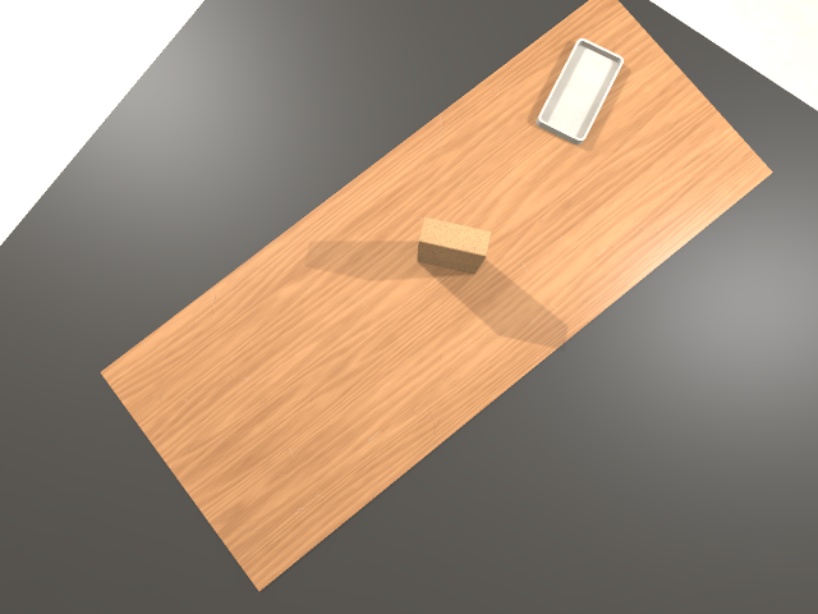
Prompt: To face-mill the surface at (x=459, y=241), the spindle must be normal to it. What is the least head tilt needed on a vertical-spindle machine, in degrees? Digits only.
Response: 0

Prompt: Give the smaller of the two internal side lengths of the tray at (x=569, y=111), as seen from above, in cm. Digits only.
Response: 4.8

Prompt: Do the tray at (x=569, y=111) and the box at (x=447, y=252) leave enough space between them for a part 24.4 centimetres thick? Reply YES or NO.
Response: NO

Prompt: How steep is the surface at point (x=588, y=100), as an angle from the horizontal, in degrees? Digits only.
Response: 0

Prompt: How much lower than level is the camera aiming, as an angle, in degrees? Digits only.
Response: 83

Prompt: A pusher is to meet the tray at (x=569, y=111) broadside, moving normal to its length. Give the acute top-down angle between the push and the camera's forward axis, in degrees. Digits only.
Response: 63

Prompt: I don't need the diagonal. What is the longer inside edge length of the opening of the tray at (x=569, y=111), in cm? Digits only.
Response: 9.8

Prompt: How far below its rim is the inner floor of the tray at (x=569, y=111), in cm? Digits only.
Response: 0.8

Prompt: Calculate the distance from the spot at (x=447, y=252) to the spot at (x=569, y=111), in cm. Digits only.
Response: 22.4

